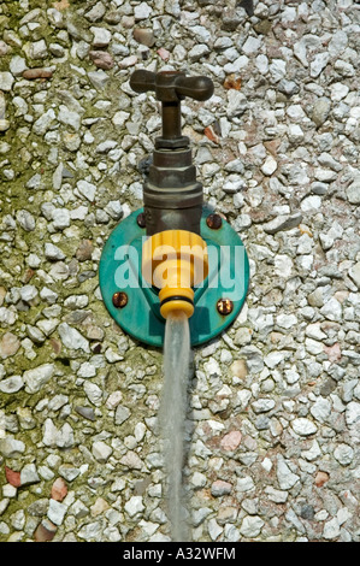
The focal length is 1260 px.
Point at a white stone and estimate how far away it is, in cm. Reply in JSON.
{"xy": [285, 475], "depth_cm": 85.1}
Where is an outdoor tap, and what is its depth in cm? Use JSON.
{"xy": [173, 236], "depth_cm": 78.7}
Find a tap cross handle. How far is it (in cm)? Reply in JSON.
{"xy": [172, 86], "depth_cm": 78.5}
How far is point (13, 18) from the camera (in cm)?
85.9
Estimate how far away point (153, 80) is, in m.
0.800
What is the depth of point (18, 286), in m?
0.857
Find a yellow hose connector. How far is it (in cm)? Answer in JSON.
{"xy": [175, 267], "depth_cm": 78.2}
